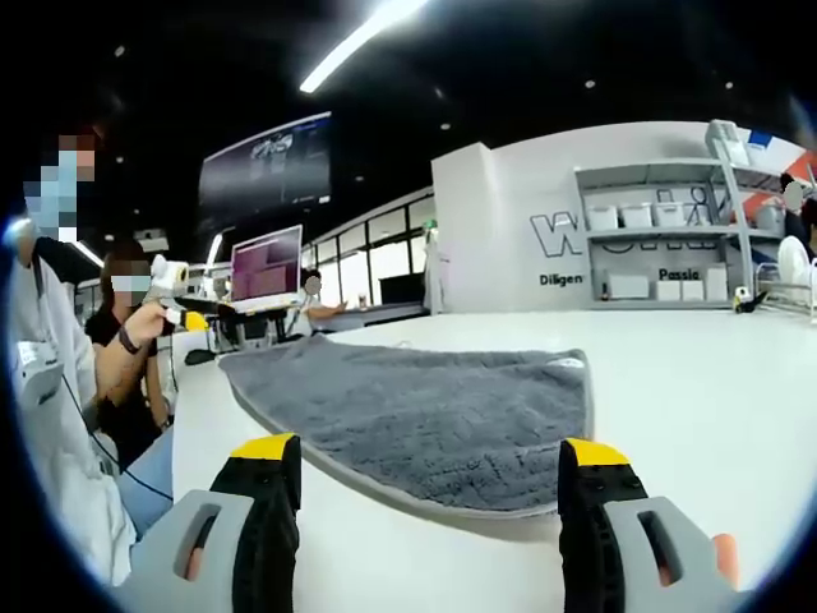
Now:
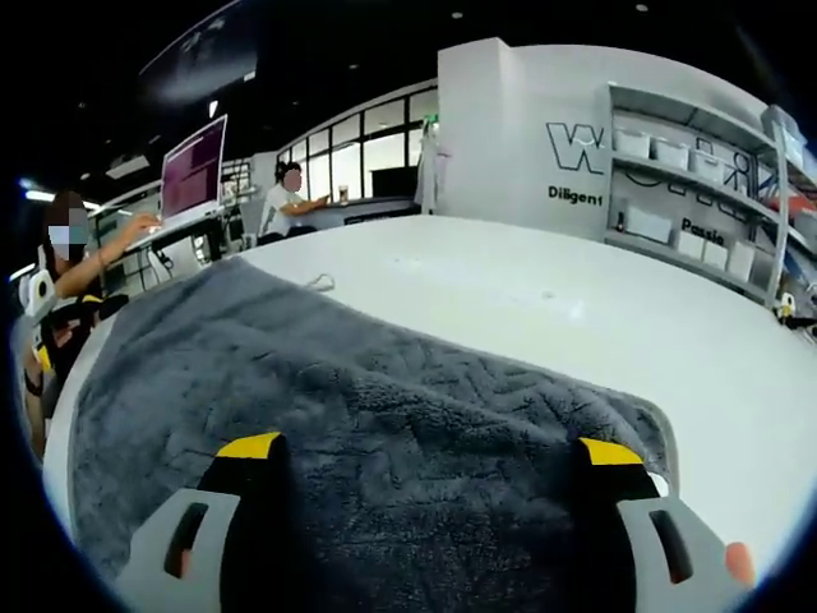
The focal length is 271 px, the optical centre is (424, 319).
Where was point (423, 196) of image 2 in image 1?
[431, 299]
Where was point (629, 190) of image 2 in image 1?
[608, 261]
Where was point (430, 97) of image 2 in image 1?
[427, 205]
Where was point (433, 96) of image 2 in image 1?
[430, 204]
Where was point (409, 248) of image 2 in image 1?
[446, 330]
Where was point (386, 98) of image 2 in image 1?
[387, 208]
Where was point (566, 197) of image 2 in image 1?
[555, 282]
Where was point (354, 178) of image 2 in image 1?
[363, 286]
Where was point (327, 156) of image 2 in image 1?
[335, 264]
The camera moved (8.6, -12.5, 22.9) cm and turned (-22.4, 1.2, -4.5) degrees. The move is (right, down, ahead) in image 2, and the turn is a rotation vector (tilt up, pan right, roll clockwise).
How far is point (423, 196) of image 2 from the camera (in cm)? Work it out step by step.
Same point in image 1: (431, 299)
Lens distortion: too large to triangulate
Depth ~ 241.0 cm
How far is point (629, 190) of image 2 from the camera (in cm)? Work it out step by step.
Same point in image 1: (608, 261)
Lens distortion: too large to triangulate
Depth ~ 159.3 cm
